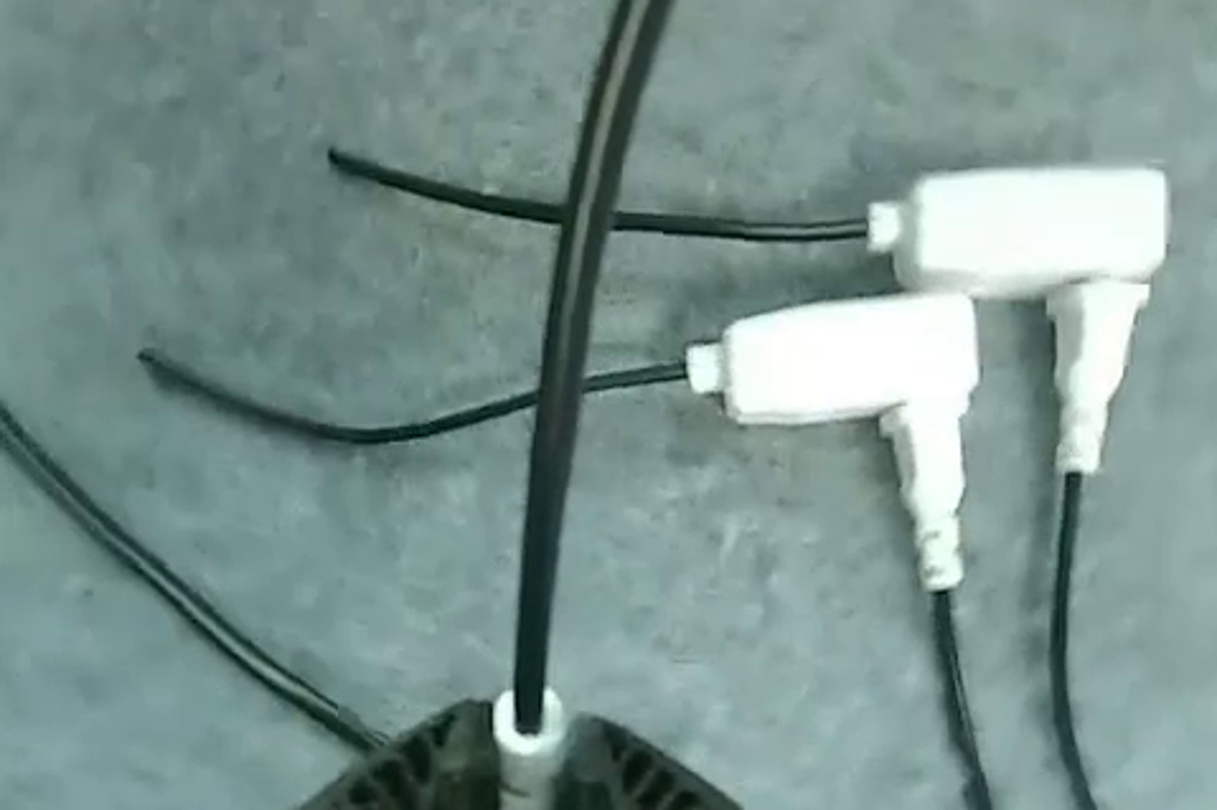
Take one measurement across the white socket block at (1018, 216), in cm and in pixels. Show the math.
Actual size ≈ 2.4 cm
Endpoints: (1016, 168), (1022, 294)
Size in pixels = √((1022 − 1016)² + (294 − 168)²) = 126 px
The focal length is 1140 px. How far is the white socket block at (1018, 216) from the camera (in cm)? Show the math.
Depth = focal length × actual size ÷ size in pixels = 1140 × 2.4 ÷ 126 = 21.7 cm
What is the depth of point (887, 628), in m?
0.24
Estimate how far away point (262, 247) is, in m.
0.26
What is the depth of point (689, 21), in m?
0.26
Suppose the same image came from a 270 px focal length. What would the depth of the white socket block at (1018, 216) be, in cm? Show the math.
Depth = focal length × actual size ÷ size in pixels = 270 × 2.4 ÷ 126 = 5.1 cm
